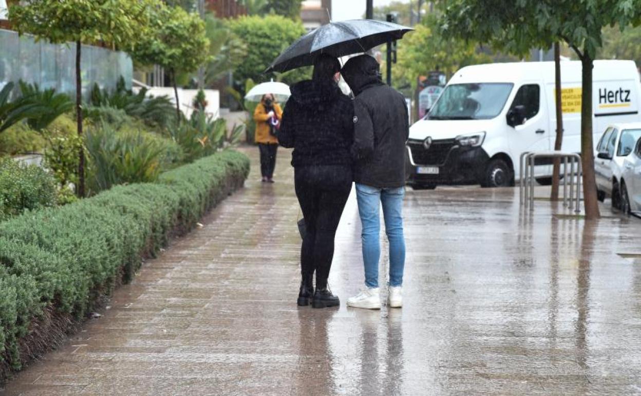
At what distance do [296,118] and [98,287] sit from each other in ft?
5.74

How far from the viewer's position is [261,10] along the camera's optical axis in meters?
78.6

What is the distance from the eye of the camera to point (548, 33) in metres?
14.1

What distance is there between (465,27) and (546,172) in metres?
7.47

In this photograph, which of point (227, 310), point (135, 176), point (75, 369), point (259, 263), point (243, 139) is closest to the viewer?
point (75, 369)

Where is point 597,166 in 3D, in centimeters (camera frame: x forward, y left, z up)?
(1842, -455, 52)

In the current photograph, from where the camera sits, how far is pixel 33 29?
1169 cm

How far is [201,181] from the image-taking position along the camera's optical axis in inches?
528

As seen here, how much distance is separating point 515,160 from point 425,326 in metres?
13.9

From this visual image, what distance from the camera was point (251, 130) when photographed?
1484 inches

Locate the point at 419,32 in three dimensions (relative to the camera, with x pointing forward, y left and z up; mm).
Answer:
(44781, -3965, 6608)

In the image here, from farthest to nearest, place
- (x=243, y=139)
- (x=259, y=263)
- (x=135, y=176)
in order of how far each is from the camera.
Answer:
(x=243, y=139) → (x=135, y=176) → (x=259, y=263)

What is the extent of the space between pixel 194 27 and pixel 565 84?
9096 mm

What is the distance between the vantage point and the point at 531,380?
5844mm

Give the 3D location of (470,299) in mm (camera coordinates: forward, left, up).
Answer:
(8203, -1094, -741)

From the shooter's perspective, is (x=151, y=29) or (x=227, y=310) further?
(x=151, y=29)

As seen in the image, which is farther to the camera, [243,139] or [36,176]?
[243,139]

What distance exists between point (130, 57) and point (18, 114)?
47.4 ft

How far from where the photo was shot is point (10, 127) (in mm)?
15688

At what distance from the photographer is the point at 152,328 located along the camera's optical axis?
7.14 meters

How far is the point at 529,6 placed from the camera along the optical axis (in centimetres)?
1311

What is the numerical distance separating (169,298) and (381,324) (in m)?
1.76

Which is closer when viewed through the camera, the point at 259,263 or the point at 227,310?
the point at 227,310
